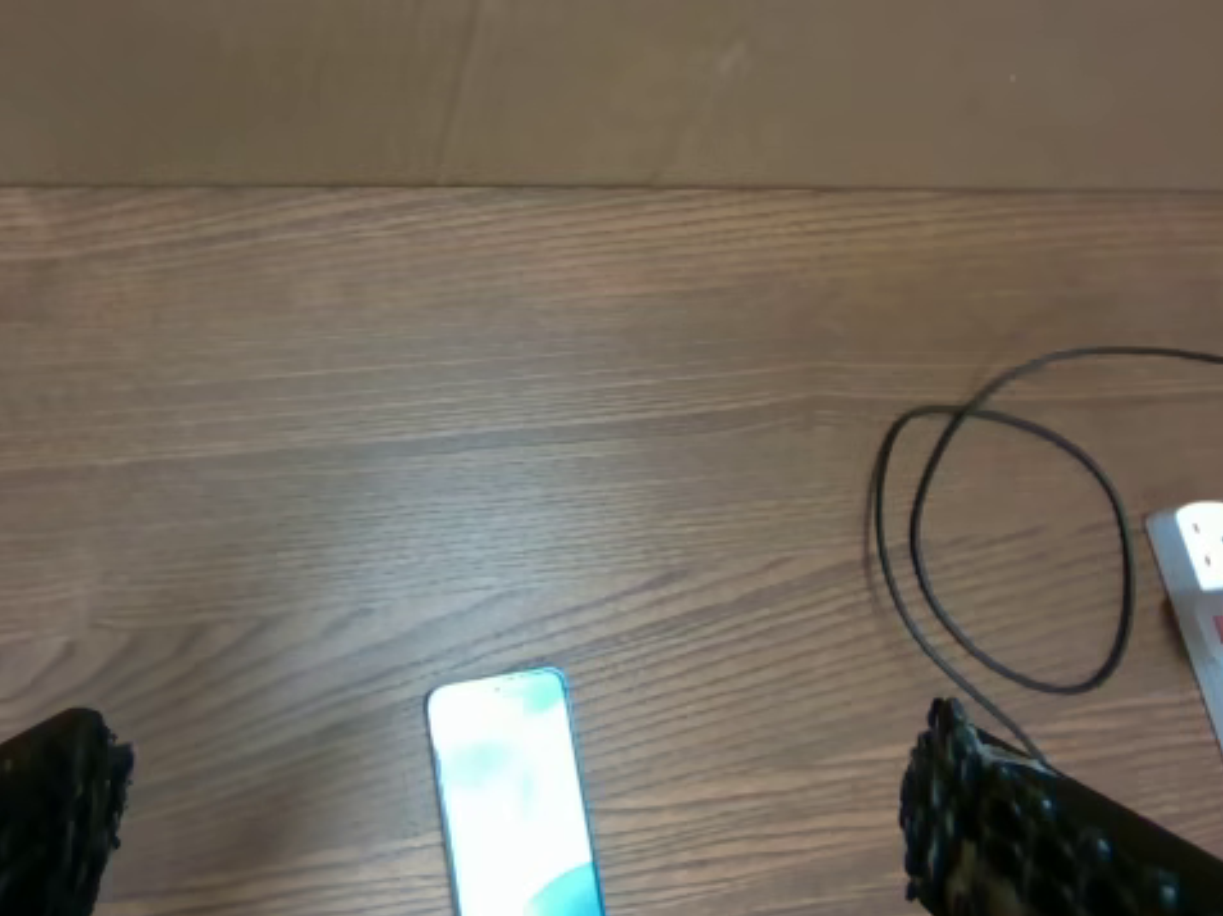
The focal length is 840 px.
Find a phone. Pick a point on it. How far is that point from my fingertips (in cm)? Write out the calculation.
Where the fingertips would meet: pixel (517, 758), depth ≈ 9.5 cm
Phone: pixel (503, 717), depth ≈ 44.4 cm
Ahead = object depth - fingertip depth = 44.4 - 9.5 = 34.9 cm
Right of the fingertips ≈ -1.1 cm
Down from the fingertips ≈ 10.1 cm
Distance = √(ahead² + right² + down²) = √(34.9² + (-1.1)² + 10.1²) = 36.3 cm
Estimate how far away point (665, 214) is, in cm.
56.1
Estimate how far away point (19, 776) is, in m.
0.08
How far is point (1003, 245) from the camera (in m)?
0.62
